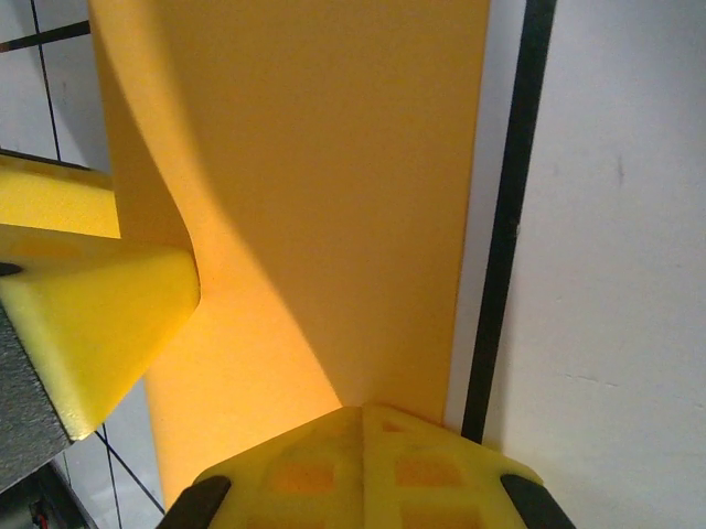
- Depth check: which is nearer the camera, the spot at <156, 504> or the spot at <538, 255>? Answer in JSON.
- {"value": "spot at <538, 255>"}
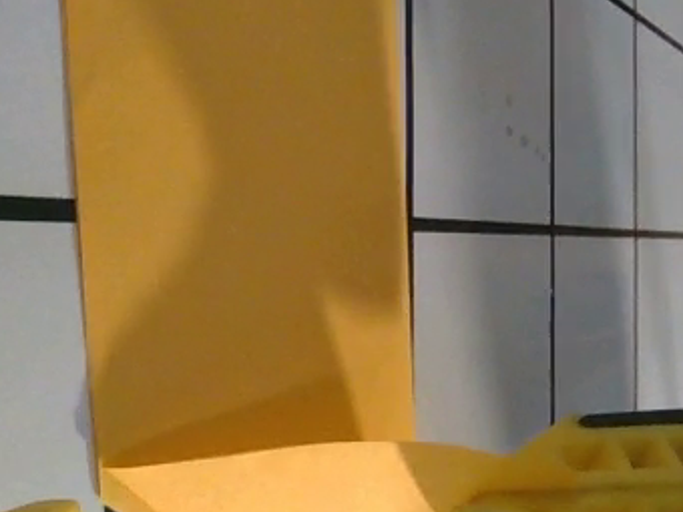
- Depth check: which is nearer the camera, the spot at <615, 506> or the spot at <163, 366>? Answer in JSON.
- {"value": "spot at <163, 366>"}
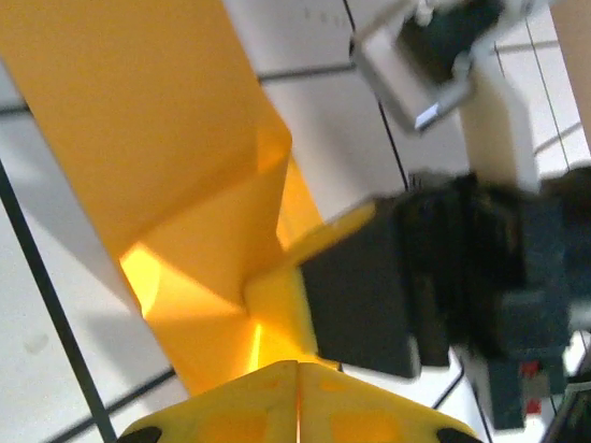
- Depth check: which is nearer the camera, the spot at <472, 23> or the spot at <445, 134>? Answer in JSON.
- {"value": "spot at <472, 23>"}
